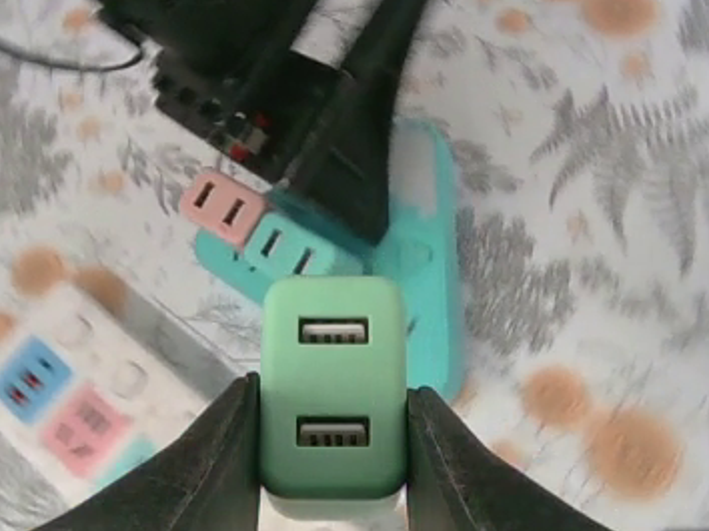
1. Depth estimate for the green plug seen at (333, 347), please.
0.133 meters
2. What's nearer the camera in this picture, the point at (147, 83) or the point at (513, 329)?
The point at (513, 329)
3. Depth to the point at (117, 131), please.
0.485 meters
